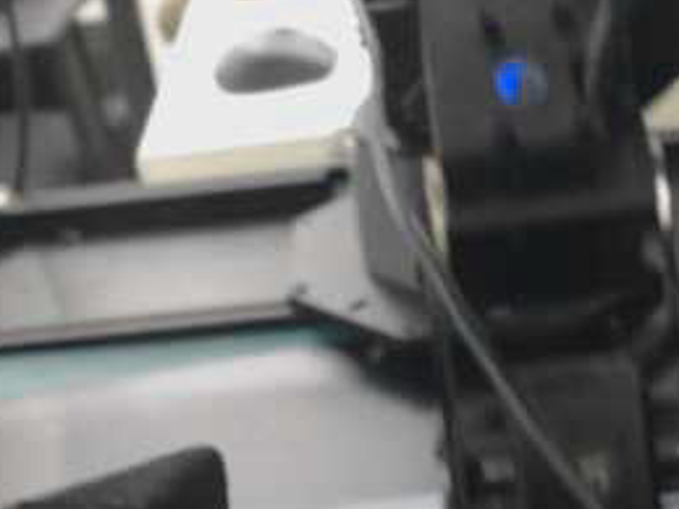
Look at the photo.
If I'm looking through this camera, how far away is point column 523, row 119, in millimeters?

Approximately 379 mm

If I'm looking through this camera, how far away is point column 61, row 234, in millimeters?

Approximately 868 mm

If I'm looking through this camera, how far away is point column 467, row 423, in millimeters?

Approximately 382 mm

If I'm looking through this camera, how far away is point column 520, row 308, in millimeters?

Approximately 392 mm

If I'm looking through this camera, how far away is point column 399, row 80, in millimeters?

Approximately 472 mm

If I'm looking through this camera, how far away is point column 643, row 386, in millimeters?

Approximately 370 mm

